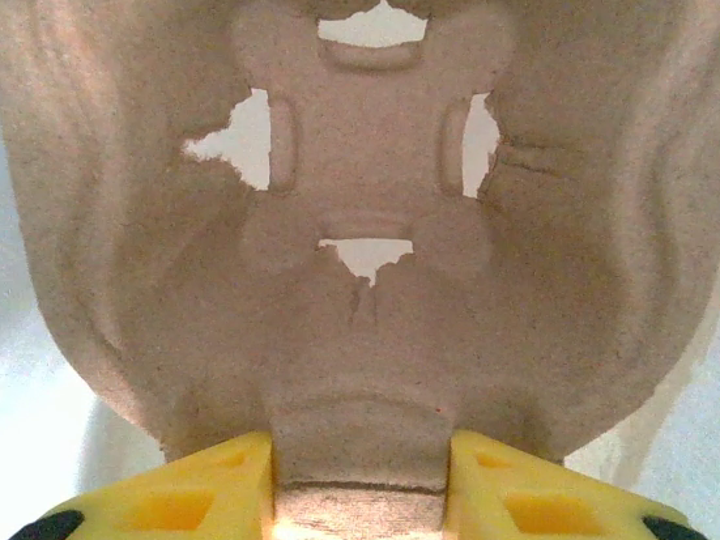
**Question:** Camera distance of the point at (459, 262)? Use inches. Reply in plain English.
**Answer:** Seen from the camera, the point at (459, 262) lies at a depth of 4.1 inches.

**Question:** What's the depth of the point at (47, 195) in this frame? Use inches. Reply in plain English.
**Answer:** The estimated depth of the point at (47, 195) from the camera is 3.0 inches.

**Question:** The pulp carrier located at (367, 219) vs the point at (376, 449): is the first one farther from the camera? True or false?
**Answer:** true

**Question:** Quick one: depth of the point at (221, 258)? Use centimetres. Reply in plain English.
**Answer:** The point at (221, 258) has a depth from the camera of 10.3 centimetres.

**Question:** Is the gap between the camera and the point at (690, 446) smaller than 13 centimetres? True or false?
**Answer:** false

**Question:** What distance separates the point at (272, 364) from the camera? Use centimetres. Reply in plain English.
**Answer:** The z-distance from the camera to the point at (272, 364) is 9.1 centimetres.

